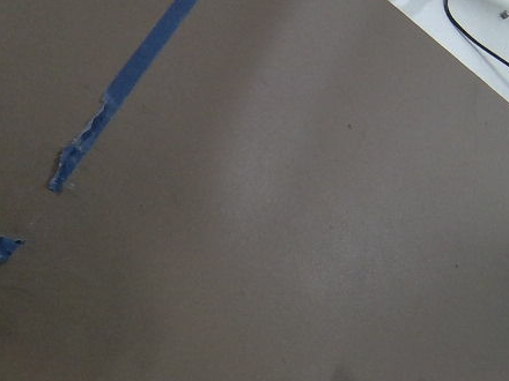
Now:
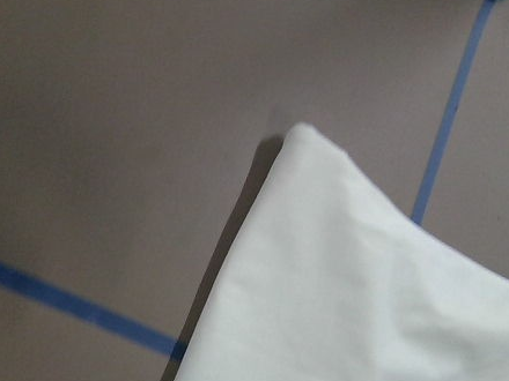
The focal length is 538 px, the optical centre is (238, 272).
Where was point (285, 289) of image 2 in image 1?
out of view
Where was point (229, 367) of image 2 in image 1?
out of view
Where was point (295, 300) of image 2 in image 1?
out of view
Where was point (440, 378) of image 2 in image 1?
out of view
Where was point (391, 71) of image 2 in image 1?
out of view
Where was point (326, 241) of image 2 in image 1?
out of view
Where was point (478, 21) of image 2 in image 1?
out of view
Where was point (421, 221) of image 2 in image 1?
out of view
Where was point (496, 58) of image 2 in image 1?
out of view
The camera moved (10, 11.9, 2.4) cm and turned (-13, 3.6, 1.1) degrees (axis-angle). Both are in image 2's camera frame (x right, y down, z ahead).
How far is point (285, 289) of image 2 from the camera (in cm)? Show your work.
Same point in image 1: out of view, so can't triangulate
Estimated depth ~ 30.3 cm
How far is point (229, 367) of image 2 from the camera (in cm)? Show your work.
Same point in image 1: out of view, so can't triangulate
Estimated depth ~ 28.1 cm
